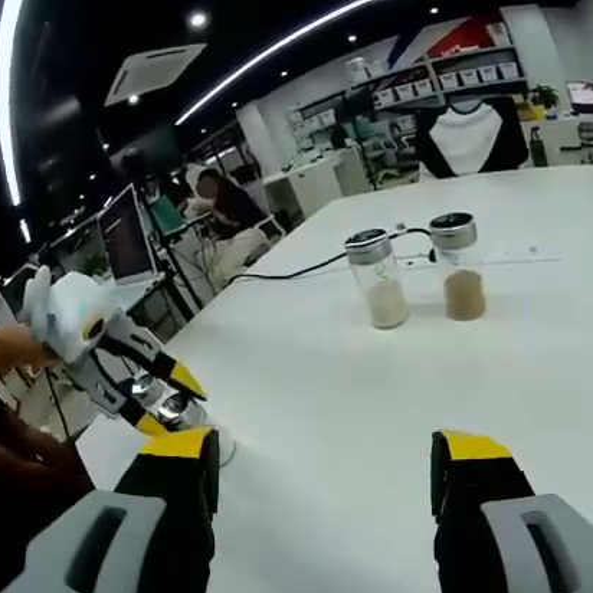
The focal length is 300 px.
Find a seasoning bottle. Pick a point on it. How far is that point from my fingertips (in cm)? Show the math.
Where the fingertips would meet: at (349, 421), depth ~ 12.8 cm
Seasoning bottle: at (367, 248), depth ~ 34.0 cm
Forward = object depth - fingertip depth = 34.0 - 12.8 = 21.2 cm
Right of the fingertips ~ 3.8 cm
Down from the fingertips ~ -11.1 cm
Straight-line distance = sqrt(forward**2 + right**2 + down**2) = sqrt(21.2**2 + 3.8**2 + (-11.1)**2) = 24.2 cm
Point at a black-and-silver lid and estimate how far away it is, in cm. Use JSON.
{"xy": [454, 232], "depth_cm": 29.7}
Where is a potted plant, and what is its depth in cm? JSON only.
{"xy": [544, 97], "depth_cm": 175.9}
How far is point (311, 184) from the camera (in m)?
3.363
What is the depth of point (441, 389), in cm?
27.9
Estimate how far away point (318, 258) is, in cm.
70.0
